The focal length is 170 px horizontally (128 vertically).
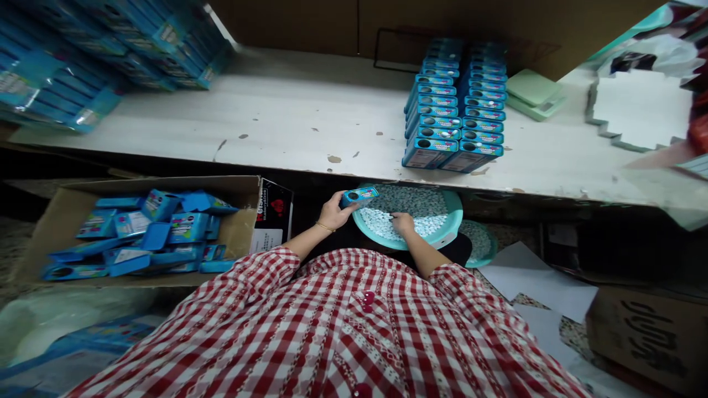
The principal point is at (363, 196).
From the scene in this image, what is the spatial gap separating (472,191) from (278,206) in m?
0.497

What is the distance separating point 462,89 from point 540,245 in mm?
1281

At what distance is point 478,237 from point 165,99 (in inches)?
53.90

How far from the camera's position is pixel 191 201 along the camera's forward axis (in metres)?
0.477

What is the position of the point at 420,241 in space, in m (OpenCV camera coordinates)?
(0.132, 0.137, 0.400)

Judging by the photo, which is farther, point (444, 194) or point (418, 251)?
point (444, 194)

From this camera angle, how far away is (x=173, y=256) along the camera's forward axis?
1.403 ft

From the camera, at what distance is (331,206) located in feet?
1.194

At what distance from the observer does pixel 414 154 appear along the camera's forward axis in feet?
1.135

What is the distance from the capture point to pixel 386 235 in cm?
51.6

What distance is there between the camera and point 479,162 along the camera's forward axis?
0.355 meters

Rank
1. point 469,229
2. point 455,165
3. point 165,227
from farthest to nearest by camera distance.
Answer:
point 469,229, point 165,227, point 455,165

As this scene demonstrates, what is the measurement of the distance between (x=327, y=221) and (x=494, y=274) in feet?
3.773

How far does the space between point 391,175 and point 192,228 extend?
0.547 metres

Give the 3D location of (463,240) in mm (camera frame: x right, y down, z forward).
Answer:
(327, 190, 564)

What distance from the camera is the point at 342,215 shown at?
0.373 m

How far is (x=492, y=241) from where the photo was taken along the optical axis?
3.075 ft

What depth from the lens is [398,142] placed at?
436 millimetres

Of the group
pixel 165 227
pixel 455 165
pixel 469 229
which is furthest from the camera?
pixel 469 229

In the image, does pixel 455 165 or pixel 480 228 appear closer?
pixel 455 165

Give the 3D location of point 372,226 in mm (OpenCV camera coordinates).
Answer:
(29, 119, 520)

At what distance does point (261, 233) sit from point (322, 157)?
0.882 feet

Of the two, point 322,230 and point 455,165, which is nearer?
point 322,230
